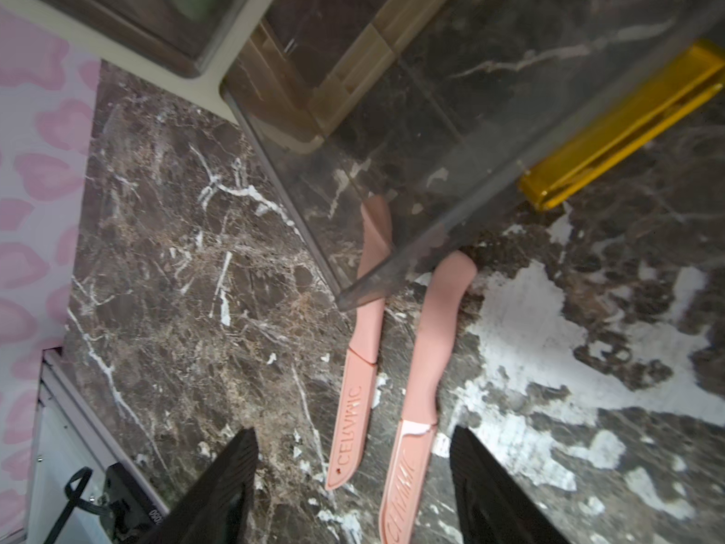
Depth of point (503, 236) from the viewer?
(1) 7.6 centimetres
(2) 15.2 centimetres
2
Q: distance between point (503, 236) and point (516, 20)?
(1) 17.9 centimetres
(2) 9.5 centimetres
2
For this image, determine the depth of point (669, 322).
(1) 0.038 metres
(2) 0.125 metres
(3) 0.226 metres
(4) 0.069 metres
2
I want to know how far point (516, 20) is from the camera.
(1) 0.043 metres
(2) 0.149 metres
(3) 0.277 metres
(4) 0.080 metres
2
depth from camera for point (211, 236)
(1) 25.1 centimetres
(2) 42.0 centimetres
1
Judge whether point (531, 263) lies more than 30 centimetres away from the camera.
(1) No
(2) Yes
1
